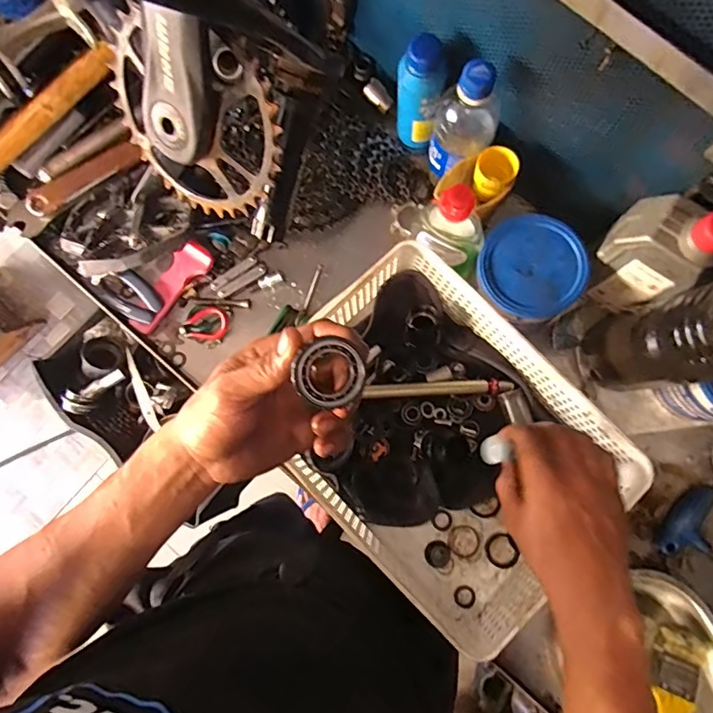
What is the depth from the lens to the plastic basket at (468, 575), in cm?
50.7
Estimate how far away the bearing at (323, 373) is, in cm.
29.4
